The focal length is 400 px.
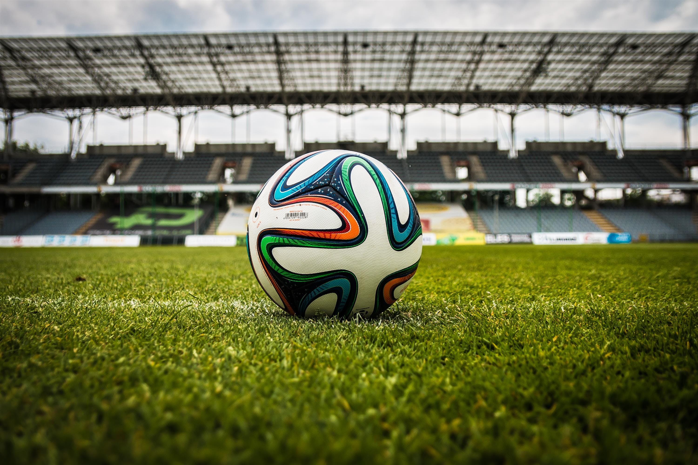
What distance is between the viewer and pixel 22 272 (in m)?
6.16

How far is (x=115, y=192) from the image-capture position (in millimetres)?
29219

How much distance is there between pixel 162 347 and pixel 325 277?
97 cm

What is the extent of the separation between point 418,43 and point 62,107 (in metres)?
27.5

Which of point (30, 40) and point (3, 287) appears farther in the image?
point (30, 40)

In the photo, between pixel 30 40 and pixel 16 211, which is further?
pixel 16 211

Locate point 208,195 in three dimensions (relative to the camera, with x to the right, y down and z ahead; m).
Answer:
(-11.92, -3.16, 33.50)

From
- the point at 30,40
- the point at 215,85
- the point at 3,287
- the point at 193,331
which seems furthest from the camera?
the point at 215,85

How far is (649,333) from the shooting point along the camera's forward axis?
2.26 metres

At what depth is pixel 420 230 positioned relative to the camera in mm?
2768

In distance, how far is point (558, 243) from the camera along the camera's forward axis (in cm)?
2409

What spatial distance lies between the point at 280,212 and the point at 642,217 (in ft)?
118

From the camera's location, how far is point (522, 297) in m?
3.69

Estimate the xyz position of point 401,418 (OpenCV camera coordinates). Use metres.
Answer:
(0.17, 0.60, 1.28)

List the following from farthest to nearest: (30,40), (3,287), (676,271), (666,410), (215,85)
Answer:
(215,85) > (30,40) > (676,271) > (3,287) > (666,410)

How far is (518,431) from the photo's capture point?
47.8 inches

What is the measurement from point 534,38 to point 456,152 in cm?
1177

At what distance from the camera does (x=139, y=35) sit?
23.2 m

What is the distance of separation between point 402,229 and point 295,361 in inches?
45.0

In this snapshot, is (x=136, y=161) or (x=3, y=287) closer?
(x=3, y=287)

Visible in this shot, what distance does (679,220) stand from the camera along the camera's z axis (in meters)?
30.0

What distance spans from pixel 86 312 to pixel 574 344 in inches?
126

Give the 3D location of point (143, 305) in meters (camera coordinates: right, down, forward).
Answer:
(-1.68, 0.59, 3.23)
